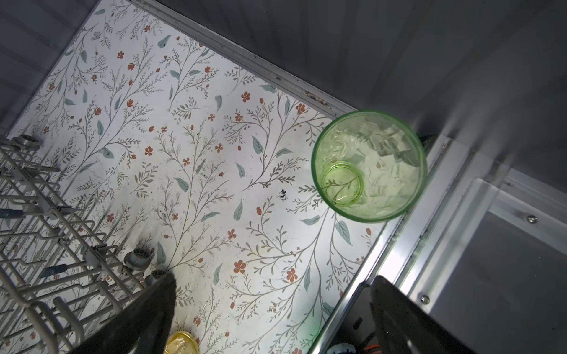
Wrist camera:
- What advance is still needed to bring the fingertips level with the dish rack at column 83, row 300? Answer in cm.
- I'd say 14.2 cm.
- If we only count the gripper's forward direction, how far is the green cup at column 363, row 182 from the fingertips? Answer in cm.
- 18.2 cm in the pointing direction.
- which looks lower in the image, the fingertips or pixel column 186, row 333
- In the image, pixel column 186, row 333 appears lower than the fingertips.
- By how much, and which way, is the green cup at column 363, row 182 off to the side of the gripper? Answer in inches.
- Maybe 4.8 in right.
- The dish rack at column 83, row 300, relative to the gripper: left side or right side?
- I'm going with left.
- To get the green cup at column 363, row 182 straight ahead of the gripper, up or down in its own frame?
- It's down in the gripper's frame.
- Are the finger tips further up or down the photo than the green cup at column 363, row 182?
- The finger tips are further down in the photo.
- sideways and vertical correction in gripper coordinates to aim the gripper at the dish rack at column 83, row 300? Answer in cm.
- Move the gripper 32.0 cm left and 23.7 cm down.
